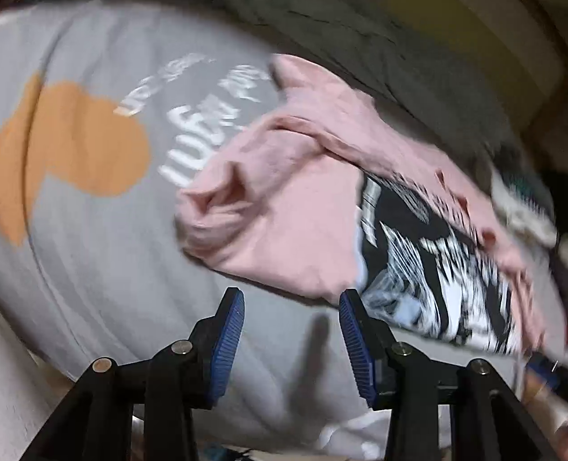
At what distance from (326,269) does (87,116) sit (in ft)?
0.531

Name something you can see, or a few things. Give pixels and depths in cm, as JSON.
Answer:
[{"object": "grey bedsheet", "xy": [111, 275], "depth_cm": 10.0}]

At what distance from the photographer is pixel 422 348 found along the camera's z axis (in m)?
0.153

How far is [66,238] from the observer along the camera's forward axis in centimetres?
9.4

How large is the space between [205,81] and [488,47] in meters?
1.393

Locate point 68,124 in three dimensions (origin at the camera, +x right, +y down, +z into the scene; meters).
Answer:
(-0.123, -0.059, 0.113)

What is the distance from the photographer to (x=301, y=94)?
0.231m

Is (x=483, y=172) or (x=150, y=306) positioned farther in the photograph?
(x=483, y=172)

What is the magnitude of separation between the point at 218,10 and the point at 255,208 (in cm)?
60.5

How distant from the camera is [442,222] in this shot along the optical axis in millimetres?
235

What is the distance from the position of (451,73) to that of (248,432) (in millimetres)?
1117

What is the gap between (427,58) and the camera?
76.3 centimetres

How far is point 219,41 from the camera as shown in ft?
0.976

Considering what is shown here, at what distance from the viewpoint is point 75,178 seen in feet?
0.348

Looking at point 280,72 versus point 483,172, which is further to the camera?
point 483,172

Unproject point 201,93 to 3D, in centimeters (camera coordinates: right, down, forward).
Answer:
(-6.3, -10.2, 18.3)

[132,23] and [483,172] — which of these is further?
[483,172]

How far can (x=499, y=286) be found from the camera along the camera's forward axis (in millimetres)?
234
